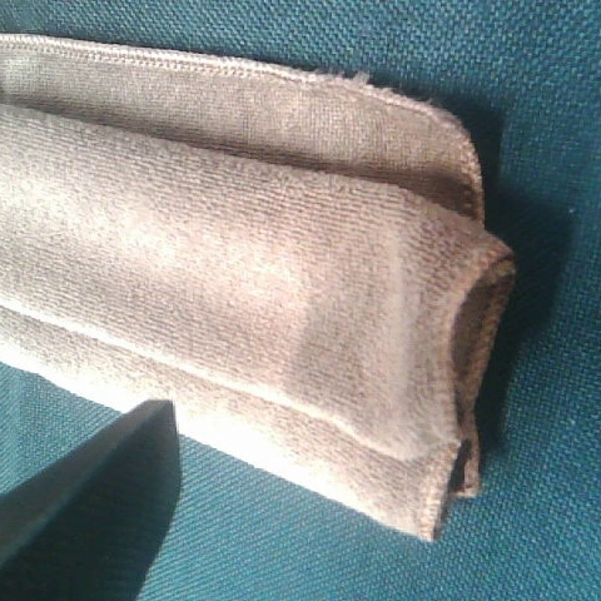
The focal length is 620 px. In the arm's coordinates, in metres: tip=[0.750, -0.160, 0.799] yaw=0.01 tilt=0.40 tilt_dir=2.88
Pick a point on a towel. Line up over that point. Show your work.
Towel: pixel (249, 243)
Where the gripper would land: (456, 351)
Offset right in the image: about -0.042 m
Offset up in the image: about 0.031 m
Image right, in the arm's axes = (cos(yaw), sin(yaw)) = (cos(0.01), sin(0.01)) = (1.000, 0.010)
Image up, in the arm's axes = (-sin(yaw), cos(yaw)) = (-0.010, 1.000)
Move = offset right * image right + offset up * image up = -0.042 * (1.000, 0.010) + 0.031 * (-0.010, 1.000) = (-0.042, 0.031) m
Goal = tip + move = (0.750, -0.160) + (-0.042, 0.031) = (0.708, -0.129) m
Length of the move = sqrt((-0.042)^2 + 0.031^2) = 0.052 m
Lined up already (within 0.02 m)? 0.052 >= 0.02, so no
